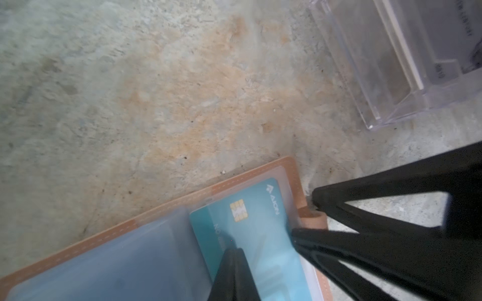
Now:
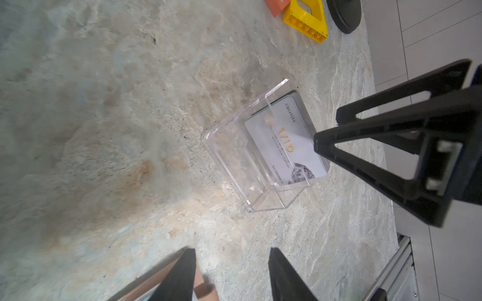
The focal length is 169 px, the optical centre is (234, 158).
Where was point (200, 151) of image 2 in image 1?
[306, 21]
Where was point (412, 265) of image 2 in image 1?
out of view
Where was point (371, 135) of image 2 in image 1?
moved
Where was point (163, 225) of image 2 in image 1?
[255, 112]
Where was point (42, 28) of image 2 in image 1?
out of view
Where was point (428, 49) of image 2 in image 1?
out of view
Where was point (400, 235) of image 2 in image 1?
out of view
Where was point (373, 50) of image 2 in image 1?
out of view
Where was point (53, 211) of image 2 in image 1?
[131, 55]
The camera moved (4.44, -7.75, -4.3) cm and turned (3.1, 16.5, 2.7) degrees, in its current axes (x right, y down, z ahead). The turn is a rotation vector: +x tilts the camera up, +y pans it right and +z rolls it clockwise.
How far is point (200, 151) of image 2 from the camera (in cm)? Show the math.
In image 1: (306, 21)
Lens distortion: small, but non-square pixels can throw off triangulation
Depth by eye: about 17.3 cm
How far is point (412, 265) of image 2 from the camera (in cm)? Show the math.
In image 1: out of view, so can't triangulate
Depth by eye: about 48.3 cm
